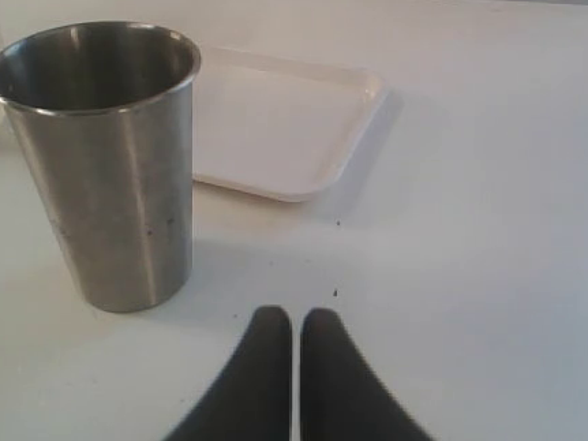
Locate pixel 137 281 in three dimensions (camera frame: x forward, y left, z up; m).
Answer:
(0.323, 0.075, -0.029)

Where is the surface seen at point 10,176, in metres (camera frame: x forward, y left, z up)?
(0.434, 0.183, 0.028)

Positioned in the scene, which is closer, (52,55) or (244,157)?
(52,55)

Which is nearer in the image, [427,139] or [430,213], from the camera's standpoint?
[430,213]

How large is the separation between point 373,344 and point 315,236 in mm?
84

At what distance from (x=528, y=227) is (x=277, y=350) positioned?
32.0 cm

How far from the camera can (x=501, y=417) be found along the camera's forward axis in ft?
0.951

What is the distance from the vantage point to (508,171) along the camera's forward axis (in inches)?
17.17

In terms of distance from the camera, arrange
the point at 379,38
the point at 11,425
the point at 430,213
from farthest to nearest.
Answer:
the point at 379,38 > the point at 430,213 > the point at 11,425

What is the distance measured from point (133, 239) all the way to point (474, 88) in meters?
0.332

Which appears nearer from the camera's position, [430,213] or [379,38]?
[430,213]

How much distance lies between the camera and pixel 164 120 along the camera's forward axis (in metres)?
0.269

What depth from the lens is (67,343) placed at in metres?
0.323

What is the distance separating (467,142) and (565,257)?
123 millimetres

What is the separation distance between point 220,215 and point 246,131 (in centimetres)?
9.6

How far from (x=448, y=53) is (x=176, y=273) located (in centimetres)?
35.4

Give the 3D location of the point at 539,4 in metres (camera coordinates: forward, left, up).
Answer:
(0.670, -0.245, 0.215)

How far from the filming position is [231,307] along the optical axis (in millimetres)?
341

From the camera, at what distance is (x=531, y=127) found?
18.88 inches

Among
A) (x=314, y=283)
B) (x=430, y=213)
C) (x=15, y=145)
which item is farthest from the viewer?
(x=15, y=145)

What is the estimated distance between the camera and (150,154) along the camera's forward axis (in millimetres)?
274

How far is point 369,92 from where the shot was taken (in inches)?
20.39

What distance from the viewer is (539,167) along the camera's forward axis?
0.440 m
